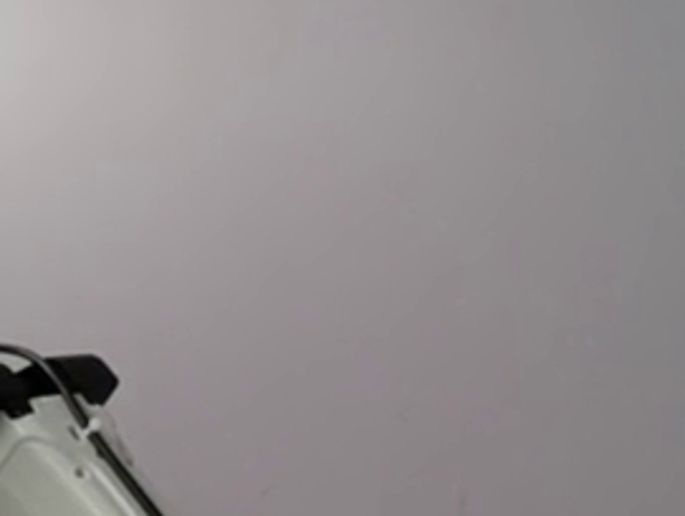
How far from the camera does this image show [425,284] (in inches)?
35.57

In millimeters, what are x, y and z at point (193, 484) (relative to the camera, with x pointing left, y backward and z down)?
(100, -855, 152)

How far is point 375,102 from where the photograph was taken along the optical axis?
0.911m

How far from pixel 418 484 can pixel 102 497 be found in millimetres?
419

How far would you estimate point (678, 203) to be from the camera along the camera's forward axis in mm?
950

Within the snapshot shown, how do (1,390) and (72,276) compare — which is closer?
(1,390)

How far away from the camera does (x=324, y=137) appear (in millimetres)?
901

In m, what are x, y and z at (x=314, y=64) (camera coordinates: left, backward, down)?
(0.019, -0.905, -0.136)

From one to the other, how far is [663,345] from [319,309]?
10.09 inches

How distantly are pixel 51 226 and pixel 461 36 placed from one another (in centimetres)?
32.2

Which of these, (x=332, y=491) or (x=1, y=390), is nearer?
(x=1, y=390)

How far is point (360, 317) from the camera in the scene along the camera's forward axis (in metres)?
0.891

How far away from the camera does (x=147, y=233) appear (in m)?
0.868

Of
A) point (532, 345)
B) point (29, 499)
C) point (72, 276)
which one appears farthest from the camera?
point (532, 345)

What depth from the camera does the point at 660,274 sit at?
3.085ft

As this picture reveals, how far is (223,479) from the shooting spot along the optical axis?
0.860 meters

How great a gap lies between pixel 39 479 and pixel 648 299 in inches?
21.88

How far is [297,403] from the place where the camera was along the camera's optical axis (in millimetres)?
876

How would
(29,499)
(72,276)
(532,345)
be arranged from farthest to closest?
(532,345), (72,276), (29,499)

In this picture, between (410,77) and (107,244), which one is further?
(410,77)

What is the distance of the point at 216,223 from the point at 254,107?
0.283 ft

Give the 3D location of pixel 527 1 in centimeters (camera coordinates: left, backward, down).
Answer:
(-13.6, -94.3, -18.8)

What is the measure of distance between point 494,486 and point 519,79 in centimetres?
29.2
